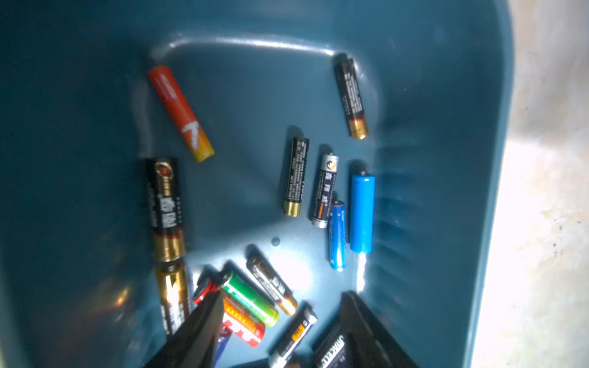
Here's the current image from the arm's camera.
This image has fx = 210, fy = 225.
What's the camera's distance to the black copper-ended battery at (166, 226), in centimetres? roughly 10.3 centimetres
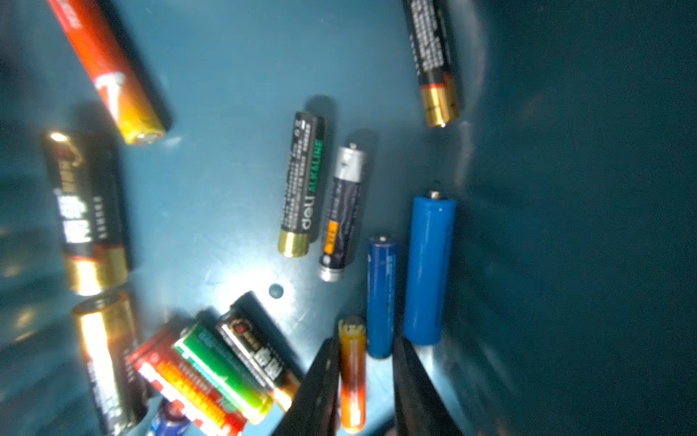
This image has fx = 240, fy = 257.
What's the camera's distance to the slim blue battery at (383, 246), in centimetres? roughly 8.2 centimetres
